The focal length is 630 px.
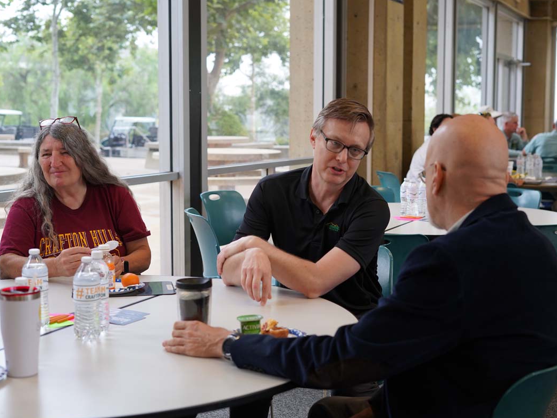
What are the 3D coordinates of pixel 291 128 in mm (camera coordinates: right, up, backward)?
(127, 797, -6282)

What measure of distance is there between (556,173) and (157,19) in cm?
560

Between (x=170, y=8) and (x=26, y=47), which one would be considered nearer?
(x=26, y=47)

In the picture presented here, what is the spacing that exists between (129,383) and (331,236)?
114 centimetres

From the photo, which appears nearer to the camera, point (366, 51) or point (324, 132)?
point (324, 132)

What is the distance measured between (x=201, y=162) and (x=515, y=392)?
3742 millimetres

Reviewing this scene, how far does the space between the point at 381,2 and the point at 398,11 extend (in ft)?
1.45

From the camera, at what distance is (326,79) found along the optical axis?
6694 mm

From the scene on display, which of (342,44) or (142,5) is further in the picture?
(342,44)

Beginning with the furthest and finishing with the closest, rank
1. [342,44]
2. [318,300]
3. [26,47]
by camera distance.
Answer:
[342,44] > [26,47] > [318,300]

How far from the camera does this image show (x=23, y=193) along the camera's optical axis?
253 centimetres

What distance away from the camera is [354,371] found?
4.42 ft

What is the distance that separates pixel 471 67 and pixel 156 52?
7.95m

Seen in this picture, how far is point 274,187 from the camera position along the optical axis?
8.31 feet

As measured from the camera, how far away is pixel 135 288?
2241 mm

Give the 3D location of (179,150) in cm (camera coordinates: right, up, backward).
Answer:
(-72, 43, -460)

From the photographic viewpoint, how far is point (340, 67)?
22.2 ft

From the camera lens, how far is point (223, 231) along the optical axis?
4033mm

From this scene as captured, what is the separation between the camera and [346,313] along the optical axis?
1962mm

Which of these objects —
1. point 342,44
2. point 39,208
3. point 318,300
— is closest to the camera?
point 318,300

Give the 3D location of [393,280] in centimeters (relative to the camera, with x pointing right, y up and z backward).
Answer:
(54, -33, -294)

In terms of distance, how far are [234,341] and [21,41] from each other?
286 cm

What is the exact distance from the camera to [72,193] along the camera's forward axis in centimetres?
262
